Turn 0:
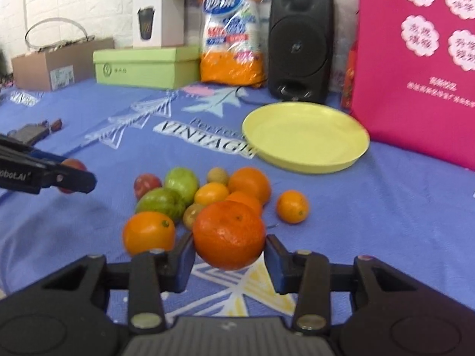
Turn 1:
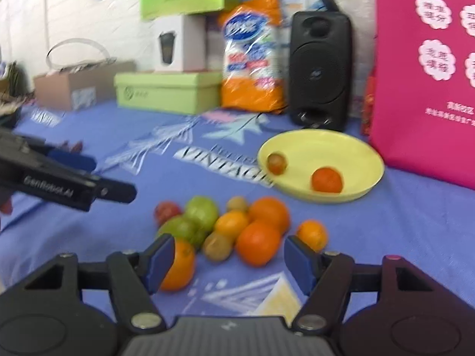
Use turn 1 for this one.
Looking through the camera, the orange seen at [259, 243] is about 9.2 inches away.
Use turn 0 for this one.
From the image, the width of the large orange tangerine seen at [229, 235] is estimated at 1.3 inches.
